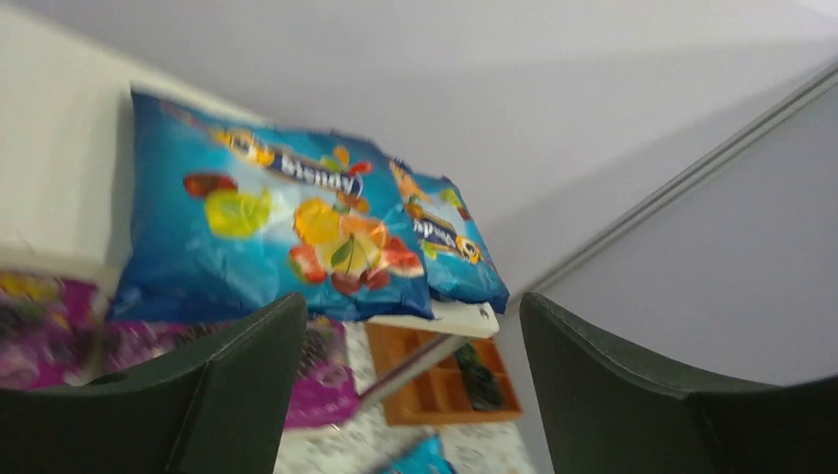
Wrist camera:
[request] Side offset from my fingertips to the metal leg @ column 435, row 350? Round it.
[reply] Right: 2 centimeters
[request] what sideways move puts the gripper in line with the glossy blue plastic candy bag @ column 269, row 217?
A) right: 9 centimeters
B) left: 9 centimeters
[reply] B)
[request] Would the hand remain short of the glossy blue plastic candy bag @ column 269, row 217 following a 5 centimeters forward move along its axis?
A) Yes
B) No
[reply] A)
[request] For the next grasp on the purple grape candy bag @ column 47, row 328, shift left or shift right?
A) left
B) right
[reply] A)
[request] Question for the scene: gripper goes 9 centimeters ahead in its facing direction — is the metal leg @ column 435, row 350 still beyond it?
A) No
B) Yes
[reply] B)
